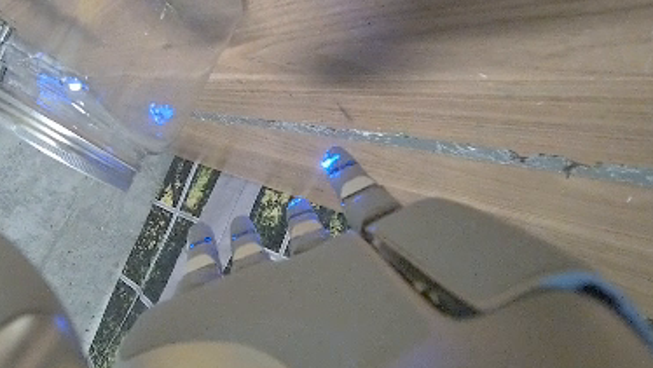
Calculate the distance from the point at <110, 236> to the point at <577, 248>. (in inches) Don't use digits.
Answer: thirty-seven inches
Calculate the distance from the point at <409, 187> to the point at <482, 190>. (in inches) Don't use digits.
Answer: three inches
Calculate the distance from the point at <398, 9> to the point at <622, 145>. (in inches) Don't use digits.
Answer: five inches
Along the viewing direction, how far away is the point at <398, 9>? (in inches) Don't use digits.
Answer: seven inches
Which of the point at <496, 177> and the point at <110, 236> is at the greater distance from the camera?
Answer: the point at <110, 236>
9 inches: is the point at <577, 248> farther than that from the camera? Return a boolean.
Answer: true
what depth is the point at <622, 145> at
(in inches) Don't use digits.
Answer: nine inches
